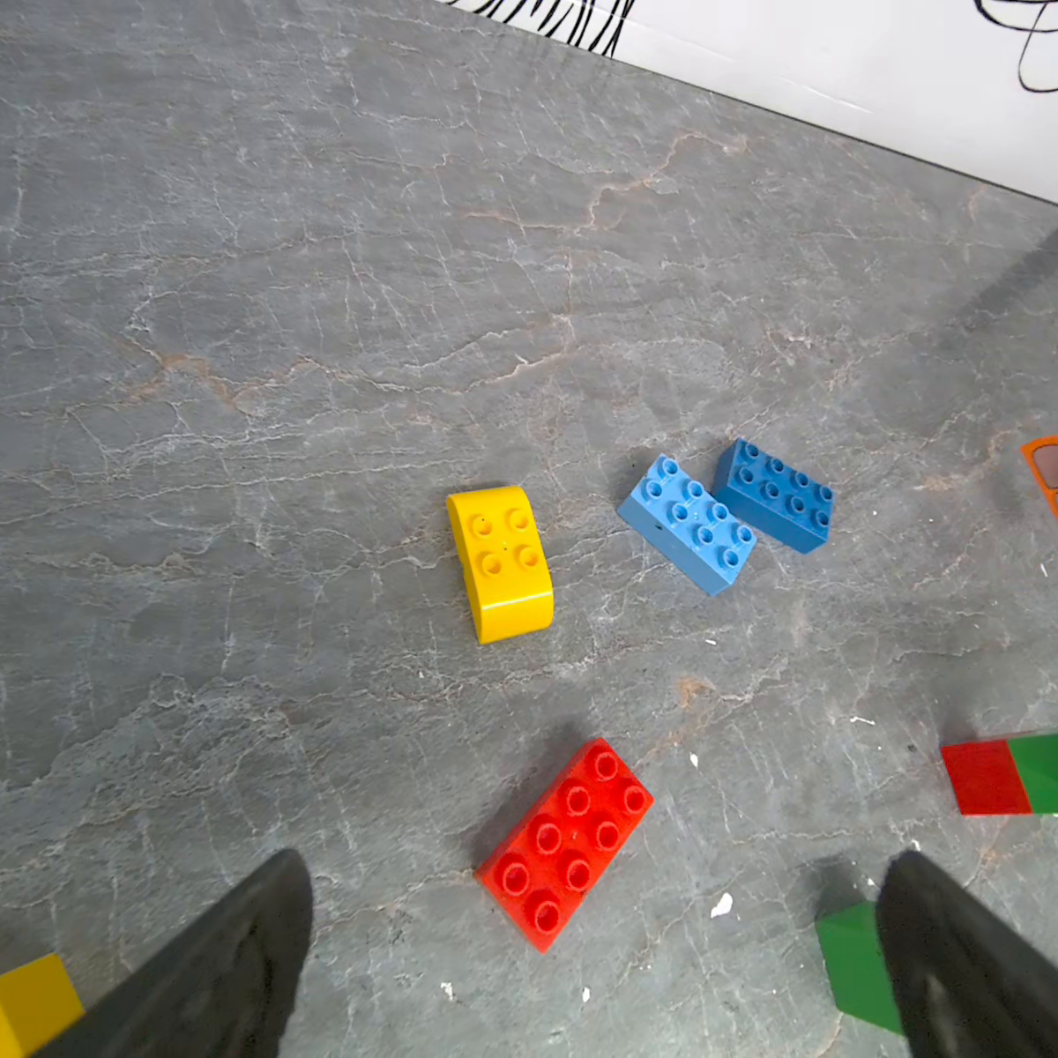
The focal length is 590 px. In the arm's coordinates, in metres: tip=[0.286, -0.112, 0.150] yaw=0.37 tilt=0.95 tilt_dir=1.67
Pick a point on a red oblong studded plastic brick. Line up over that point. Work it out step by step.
Red oblong studded plastic brick: pixel (544, 868)
Going straight down, the gripper lands at: (459, 847)
Offset right in the picture: about 0.028 m
Offset up in the picture: about -0.006 m
Picture right, in the arm's axes = (cos(yaw), sin(yaw)) = (cos(0.37), sin(0.37)) = (0.932, 0.362)
Picture up, in the arm's axes = (-sin(yaw), cos(yaw)) = (-0.362, 0.932)
Move = offset right * picture right + offset up * picture up = 0.028 * (0.932, 0.362) + (-0.006) * (-0.362, 0.932) = (0.028, 0.005) m
Target = tip + move = (0.286, -0.112) + (0.028, 0.005) = (0.314, -0.107) m
Distance to move = sqrt(0.028^2 + 0.005^2) = 0.028 m
Lined up before moving (within 0.02 m)? 0.028 >= 0.02, so no
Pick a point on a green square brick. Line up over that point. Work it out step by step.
Green square brick: pixel (1043, 755)
Going straight down, the gripper lands at: (459, 847)
Offset right in the picture: about 0.247 m
Offset up in the picture: about 0.033 m
Picture right, in the arm's axes = (cos(yaw), sin(yaw)) = (cos(0.37), sin(0.37)) = (0.932, 0.362)
Picture up, in the arm's axes = (-sin(yaw), cos(yaw)) = (-0.362, 0.932)
Move = offset right * picture right + offset up * picture up = 0.247 * (0.932, 0.362) + 0.033 * (-0.362, 0.932) = (0.218, 0.120) m
Target = tip + move = (0.286, -0.112) + (0.218, 0.120) = (0.504, 0.008) m
Distance to move = sqrt(0.218^2 + 0.120^2) = 0.249 m
Lined up before moving (within 0.02 m)? 0.249 >= 0.02, so no
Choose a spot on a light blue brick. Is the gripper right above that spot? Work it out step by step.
Light blue brick: pixel (673, 512)
Going straight down, the gripper lands at: (459, 847)
Offset right in the picture: about 0.084 m
Offset up in the picture: about 0.133 m
Picture right, in the arm's axes = (cos(yaw), sin(yaw)) = (cos(0.37), sin(0.37)) = (0.932, 0.362)
Picture up, in the arm's axes = (-sin(yaw), cos(yaw)) = (-0.362, 0.932)
Move = offset right * picture right + offset up * picture up = 0.084 * (0.932, 0.362) + 0.133 * (-0.362, 0.932) = (0.030, 0.154) m
Target = tip + move = (0.286, -0.112) + (0.030, 0.154) = (0.316, 0.042) m
Distance to move = sqrt(0.030^2 + 0.154^2) = 0.157 m
Lined up (within 0.02 m)? 0.157 >= 0.02, so no
